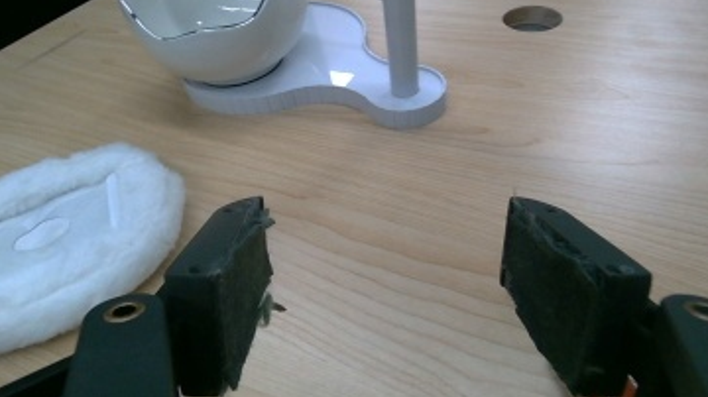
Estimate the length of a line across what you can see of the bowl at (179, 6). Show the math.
True size ~ 11.5 cm
Opposite edges: (134, 27), (301, 27)
Apparent size = 301 - 134 = 167 px
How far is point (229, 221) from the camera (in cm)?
8.7
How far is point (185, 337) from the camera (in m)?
0.070
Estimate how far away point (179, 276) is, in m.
0.068
